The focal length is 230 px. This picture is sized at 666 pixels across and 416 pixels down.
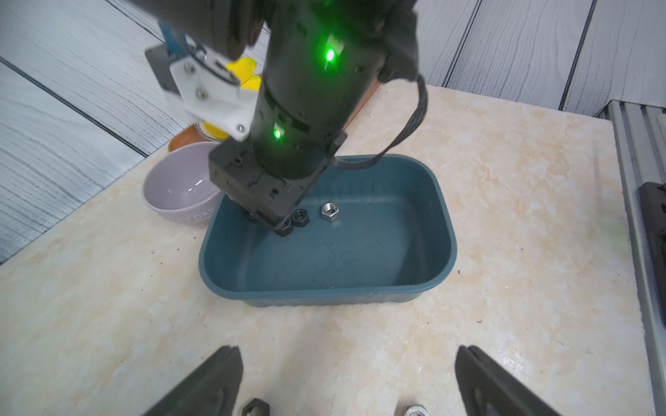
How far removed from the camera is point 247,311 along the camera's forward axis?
0.247 meters

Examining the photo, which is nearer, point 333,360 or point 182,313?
point 333,360

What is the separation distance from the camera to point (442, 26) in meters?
0.482

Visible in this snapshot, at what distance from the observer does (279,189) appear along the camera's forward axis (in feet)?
0.546

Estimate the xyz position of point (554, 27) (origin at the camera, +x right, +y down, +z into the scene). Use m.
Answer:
(0.381, -0.323, 0.416)

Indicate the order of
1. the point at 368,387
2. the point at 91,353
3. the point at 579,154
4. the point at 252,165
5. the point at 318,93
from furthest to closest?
the point at 579,154 → the point at 91,353 → the point at 368,387 → the point at 252,165 → the point at 318,93

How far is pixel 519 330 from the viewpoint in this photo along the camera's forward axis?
0.746 ft

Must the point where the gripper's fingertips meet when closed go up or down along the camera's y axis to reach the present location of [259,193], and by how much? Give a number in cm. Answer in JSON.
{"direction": "up", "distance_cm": 6.7}

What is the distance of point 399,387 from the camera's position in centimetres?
20.6

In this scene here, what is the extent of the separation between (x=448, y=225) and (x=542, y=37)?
469mm

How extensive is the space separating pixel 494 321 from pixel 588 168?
29.4cm

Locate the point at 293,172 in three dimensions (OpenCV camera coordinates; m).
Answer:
(-0.033, -0.030, 0.163)

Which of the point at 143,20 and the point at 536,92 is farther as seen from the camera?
the point at 536,92

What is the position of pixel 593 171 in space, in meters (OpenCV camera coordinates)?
(0.371, -0.067, 0.342)

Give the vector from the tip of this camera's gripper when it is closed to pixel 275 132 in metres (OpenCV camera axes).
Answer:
(-0.038, -0.097, 0.040)

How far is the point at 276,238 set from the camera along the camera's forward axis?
0.956ft

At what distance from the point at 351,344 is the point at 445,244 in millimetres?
127

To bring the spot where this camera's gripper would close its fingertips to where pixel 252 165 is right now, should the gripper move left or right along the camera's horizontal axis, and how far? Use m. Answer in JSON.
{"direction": "left", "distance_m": 0.062}

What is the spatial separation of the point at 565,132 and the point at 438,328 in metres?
0.403

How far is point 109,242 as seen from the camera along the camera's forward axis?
306 mm

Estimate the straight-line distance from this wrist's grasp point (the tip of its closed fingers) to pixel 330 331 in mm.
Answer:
148

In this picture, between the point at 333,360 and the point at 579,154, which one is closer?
the point at 333,360

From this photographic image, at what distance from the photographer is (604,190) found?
32.0cm

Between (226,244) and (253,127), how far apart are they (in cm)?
14.7

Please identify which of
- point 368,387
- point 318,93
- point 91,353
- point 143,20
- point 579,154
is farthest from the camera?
point 143,20

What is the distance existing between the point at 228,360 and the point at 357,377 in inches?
6.45

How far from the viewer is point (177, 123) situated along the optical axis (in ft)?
1.471
